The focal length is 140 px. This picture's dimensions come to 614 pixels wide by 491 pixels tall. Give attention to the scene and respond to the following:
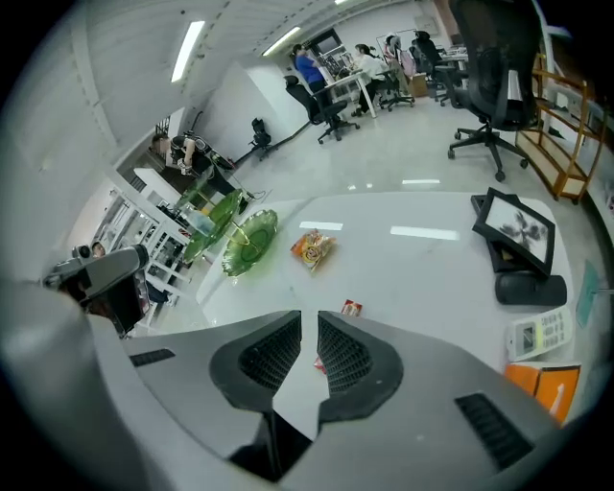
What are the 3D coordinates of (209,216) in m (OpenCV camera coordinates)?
(-0.272, -0.066, 0.346)

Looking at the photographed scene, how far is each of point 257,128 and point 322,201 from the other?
4.509 meters

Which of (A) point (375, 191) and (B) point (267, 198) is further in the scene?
(B) point (267, 198)

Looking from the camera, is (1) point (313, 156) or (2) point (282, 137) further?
(2) point (282, 137)

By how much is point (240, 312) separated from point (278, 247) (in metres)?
0.199

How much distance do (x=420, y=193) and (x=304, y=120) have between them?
512.7 centimetres

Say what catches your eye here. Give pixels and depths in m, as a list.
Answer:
- bar [352, 308]: 0.204 m

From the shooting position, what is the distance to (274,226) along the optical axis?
39.6 centimetres

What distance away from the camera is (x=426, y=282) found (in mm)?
178

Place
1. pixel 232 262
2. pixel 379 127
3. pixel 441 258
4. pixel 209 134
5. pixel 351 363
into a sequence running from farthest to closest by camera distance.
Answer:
pixel 209 134, pixel 379 127, pixel 232 262, pixel 441 258, pixel 351 363

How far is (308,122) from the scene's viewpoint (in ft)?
12.902

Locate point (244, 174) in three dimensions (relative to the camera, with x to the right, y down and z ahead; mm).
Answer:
(-1822, -1839, 3622)

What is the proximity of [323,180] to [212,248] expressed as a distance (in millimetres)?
1777

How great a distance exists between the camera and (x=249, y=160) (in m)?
3.821

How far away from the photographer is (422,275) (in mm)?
186

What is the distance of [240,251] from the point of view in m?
0.468

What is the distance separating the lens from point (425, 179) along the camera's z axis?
0.768 m

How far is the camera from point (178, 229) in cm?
248.7
